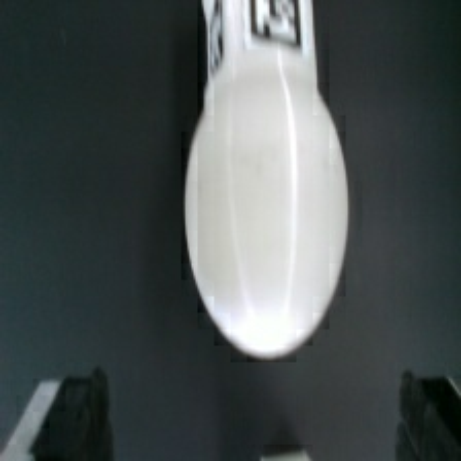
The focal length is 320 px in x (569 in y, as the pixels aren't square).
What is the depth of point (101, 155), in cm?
15.2
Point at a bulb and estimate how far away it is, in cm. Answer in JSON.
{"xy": [266, 184], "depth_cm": 9.8}
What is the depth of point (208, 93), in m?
0.11
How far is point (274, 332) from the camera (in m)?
0.11
